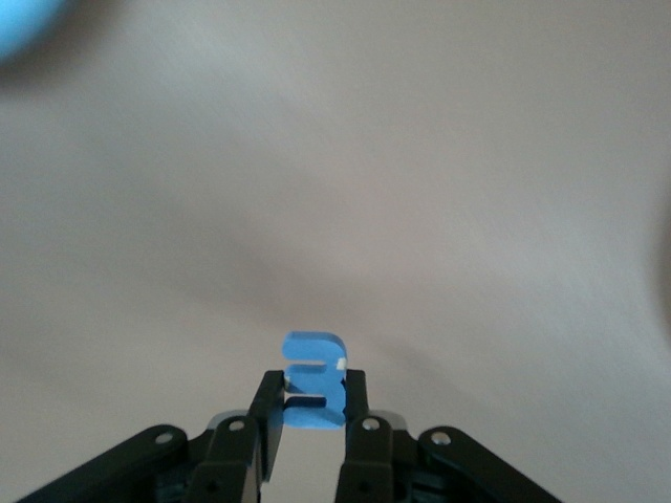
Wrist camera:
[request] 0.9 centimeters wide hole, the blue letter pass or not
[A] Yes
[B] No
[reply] B
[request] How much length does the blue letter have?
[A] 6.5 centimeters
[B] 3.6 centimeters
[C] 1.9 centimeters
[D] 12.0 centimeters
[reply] B
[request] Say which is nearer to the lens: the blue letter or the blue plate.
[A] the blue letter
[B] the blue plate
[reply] A
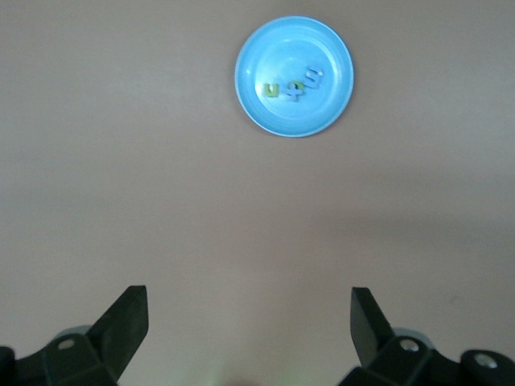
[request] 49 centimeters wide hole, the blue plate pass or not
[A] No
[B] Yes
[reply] B
